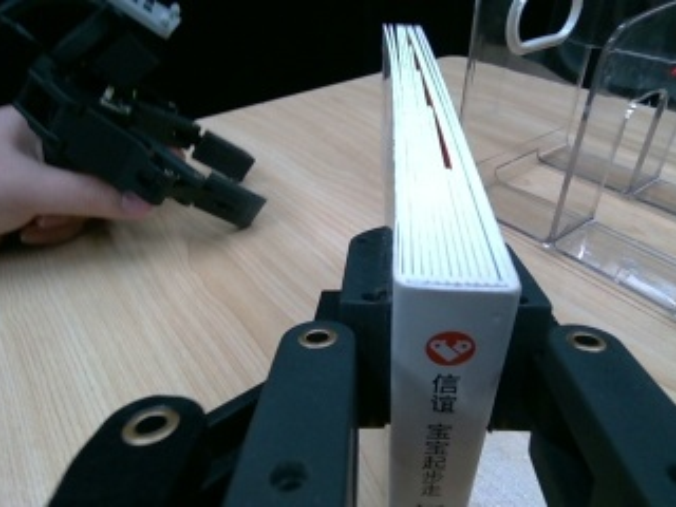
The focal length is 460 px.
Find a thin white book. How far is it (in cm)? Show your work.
Position in the image: (455, 282)
Opposite edges: (393, 266), (511, 265)
Span in the image = sqrt((511 - 393)**2 + (266 - 265)**2) = 118 px
True span ~ 1.8 cm
Distance = focal length * true span / span in the image = 460 * 1.8 / 118 = 7.0 cm
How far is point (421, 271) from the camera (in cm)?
6.8
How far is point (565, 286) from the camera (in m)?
0.25
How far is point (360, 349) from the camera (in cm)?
8.1
